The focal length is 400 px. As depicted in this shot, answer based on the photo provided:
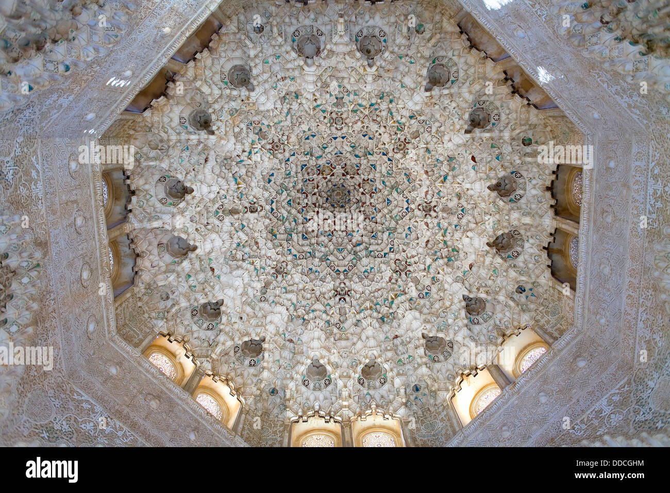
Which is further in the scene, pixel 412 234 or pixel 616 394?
pixel 412 234

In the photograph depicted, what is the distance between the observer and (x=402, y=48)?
931 centimetres

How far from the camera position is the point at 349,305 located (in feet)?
35.9

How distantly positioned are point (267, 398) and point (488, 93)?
28.8ft

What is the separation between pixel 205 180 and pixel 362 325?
5442mm

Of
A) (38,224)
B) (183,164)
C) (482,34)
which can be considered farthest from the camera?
(183,164)

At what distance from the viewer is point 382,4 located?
8.84 metres

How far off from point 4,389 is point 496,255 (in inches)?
387

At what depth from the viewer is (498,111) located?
930 cm

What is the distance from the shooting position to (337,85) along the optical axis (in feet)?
32.7

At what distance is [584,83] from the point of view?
646cm

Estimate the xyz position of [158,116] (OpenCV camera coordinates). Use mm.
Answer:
(-4006, -2950, 9219)

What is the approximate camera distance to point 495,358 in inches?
371

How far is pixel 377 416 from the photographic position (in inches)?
384

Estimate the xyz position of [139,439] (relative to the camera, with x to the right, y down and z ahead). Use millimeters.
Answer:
(-3494, 3448, 7234)

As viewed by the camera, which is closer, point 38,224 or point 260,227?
point 38,224

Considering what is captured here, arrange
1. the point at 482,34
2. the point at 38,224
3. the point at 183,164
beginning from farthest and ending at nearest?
the point at 183,164, the point at 482,34, the point at 38,224

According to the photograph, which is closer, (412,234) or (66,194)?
(66,194)

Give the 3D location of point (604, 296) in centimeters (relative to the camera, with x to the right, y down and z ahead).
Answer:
(475, 88, 713)

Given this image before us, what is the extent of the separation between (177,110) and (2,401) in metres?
6.52

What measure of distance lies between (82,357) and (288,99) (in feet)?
23.2

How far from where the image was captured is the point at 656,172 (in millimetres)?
5984

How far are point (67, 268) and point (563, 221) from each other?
9.62 m
